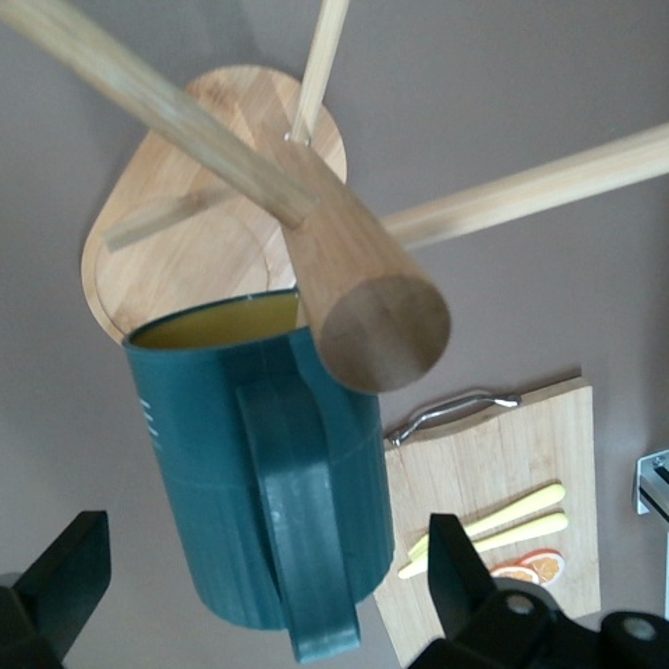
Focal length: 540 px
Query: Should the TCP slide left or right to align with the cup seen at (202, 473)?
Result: Going by the photo, left.
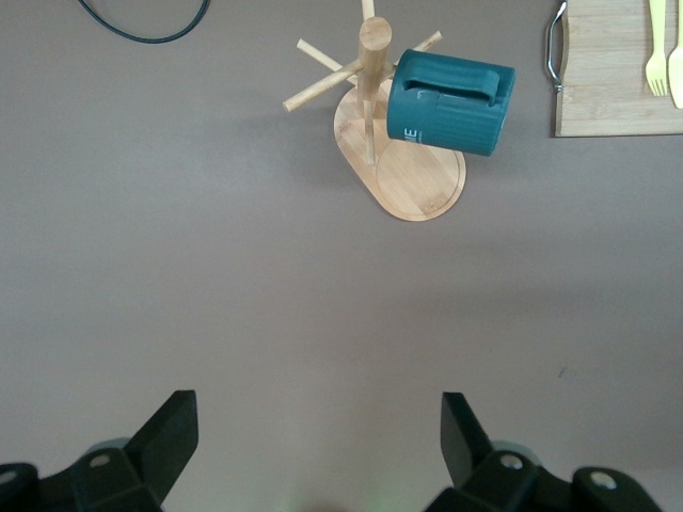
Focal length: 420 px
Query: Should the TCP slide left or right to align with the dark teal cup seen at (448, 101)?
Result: Going by the photo, right.
